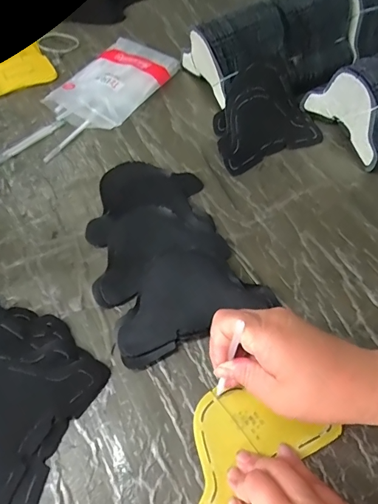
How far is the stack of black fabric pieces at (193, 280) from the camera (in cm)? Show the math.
Edge pixels: (130, 174), (205, 336)
Physical size: about 18.9 cm
Size in pixels = sqrt((205 - 130)^2 + (336 - 174)^2) = 179 px
Focal length: about 400 px
Distance from the camera = focal length * physical size / size in pixels = 400 * 18.9 / 179 = 42.2 cm
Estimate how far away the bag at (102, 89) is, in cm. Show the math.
Edge pixels: (68, 123), (159, 51)
Physical size: about 16.2 cm
Size in pixels = sqrt((159 - 68)^2 + (123 - 51)^2) = 116 px
Distance from the camera = focal length * physical size / size in pixels = 400 * 16.2 / 116 = 55.9 cm
